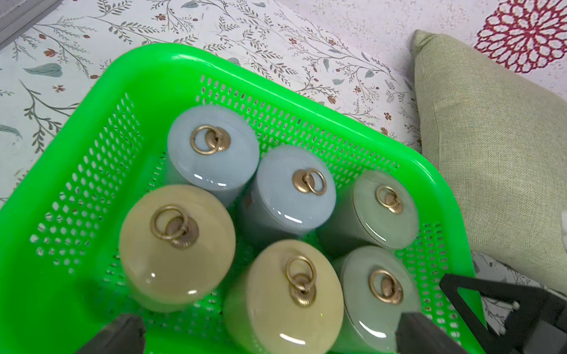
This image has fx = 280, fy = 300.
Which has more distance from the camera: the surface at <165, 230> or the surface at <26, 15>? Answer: the surface at <26, 15>
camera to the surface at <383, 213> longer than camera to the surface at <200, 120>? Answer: yes
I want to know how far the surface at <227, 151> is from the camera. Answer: 231 mm
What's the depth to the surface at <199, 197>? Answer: 203 mm
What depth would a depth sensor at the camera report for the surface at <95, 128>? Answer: 209 mm
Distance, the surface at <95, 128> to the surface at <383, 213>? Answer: 250 mm
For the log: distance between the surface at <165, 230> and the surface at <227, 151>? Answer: 77 mm
